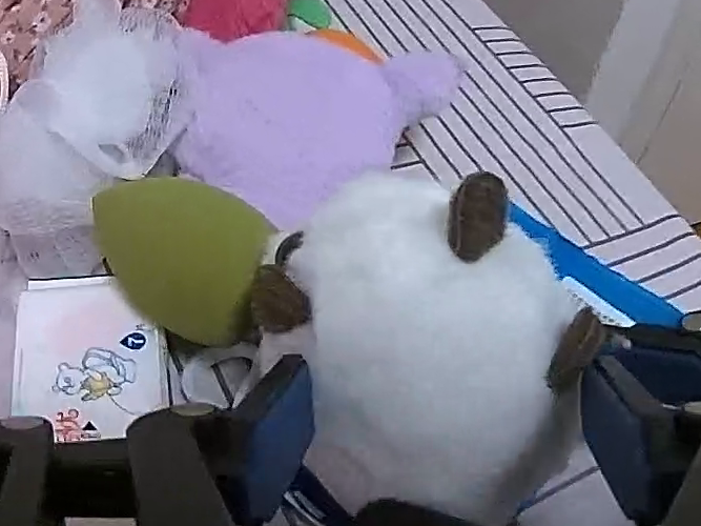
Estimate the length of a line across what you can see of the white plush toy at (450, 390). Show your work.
Real span: about 7.8 cm
Edges: (322, 205), (525, 497)
Span in pixels = sqrt((525 - 322)^2 + (497 - 205)^2) = 356 px
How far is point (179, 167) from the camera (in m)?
0.245
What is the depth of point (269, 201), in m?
0.234
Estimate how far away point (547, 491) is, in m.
0.216
